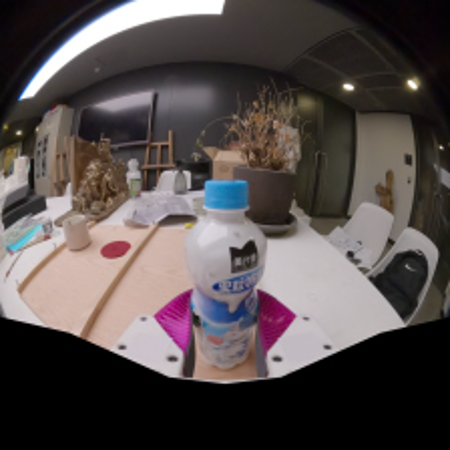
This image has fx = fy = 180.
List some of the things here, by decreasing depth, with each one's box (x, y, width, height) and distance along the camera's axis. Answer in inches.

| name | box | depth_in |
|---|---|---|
| wooden easel | [141, 131, 34, 58] | 90.4 |
| black television | [76, 90, 79, 59] | 77.9 |
| white chair | [157, 171, 34, 20] | 72.2 |
| cardboard box | [203, 147, 42, 34] | 33.7 |
| wooden board | [54, 197, 75, 30] | 29.0 |
| brown wood sculpture | [54, 137, 75, 90] | 26.5 |
| red round coaster | [100, 241, 31, 18] | 15.4 |

